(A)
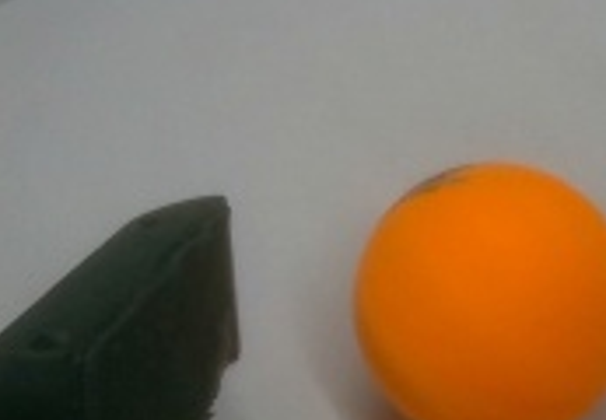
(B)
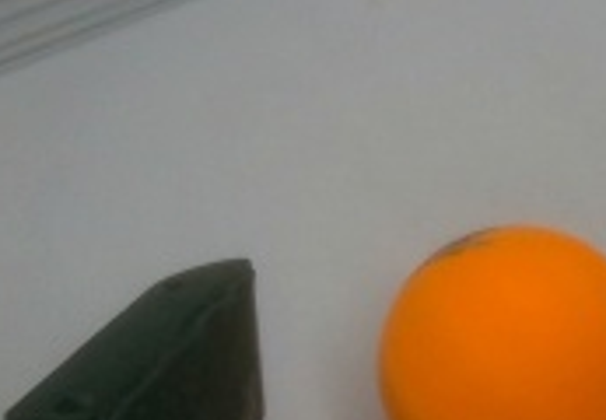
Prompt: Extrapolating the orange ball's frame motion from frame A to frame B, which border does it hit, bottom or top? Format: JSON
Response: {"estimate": "bottom"}

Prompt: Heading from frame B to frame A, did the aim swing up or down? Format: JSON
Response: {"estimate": "down"}

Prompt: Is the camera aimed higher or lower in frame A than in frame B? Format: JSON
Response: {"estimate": "lower"}

